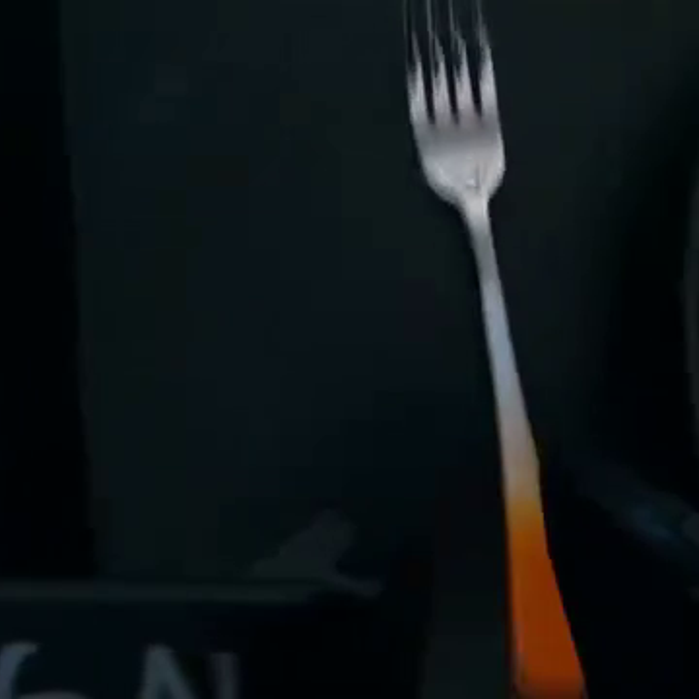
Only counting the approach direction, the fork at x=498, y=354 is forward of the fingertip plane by 4.9 cm.
